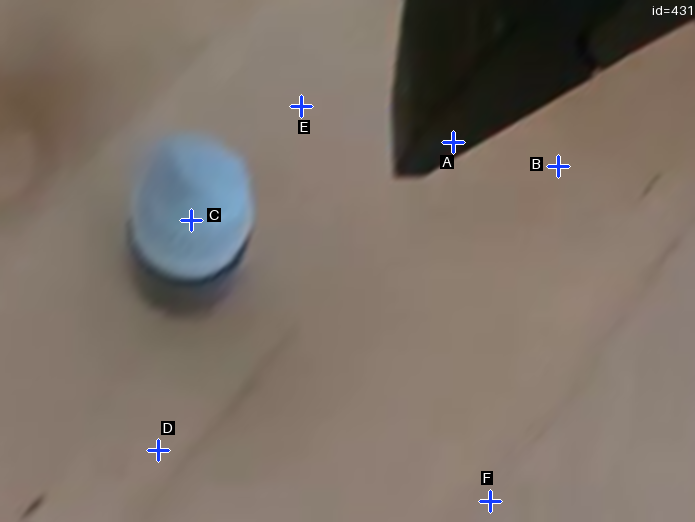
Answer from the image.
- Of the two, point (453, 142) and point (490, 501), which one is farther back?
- Point (490, 501) is further away.
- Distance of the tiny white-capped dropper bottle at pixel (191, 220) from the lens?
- Approximately 12.3cm.
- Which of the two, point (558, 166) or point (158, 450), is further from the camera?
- I think point (558, 166).
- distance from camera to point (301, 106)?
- Roughly 16.7cm.
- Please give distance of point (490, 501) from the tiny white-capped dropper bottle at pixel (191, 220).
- roughly 7.2cm
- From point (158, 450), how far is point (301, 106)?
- The distance is about 6.9cm.
